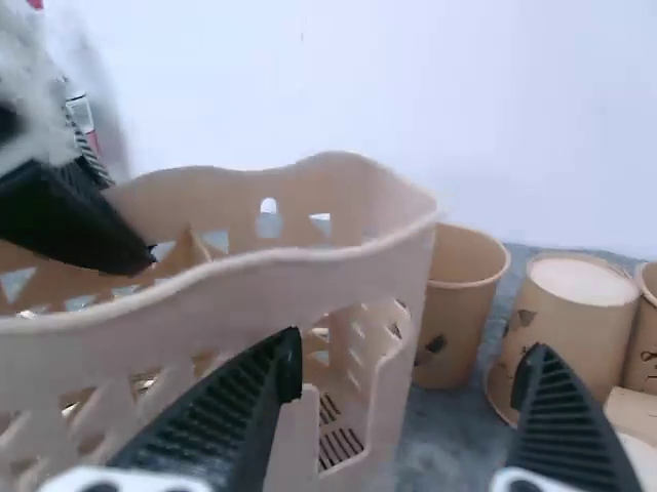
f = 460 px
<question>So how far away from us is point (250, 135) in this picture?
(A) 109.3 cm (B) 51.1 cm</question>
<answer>(B) 51.1 cm</answer>
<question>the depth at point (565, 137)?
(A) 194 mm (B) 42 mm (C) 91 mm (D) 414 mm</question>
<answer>(D) 414 mm</answer>
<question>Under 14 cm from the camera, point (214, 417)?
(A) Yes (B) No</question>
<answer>(A) Yes</answer>
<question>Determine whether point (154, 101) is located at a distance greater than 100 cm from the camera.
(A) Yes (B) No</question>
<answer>(B) No</answer>
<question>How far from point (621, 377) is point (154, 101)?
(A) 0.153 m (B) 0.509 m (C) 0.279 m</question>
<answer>(B) 0.509 m</answer>
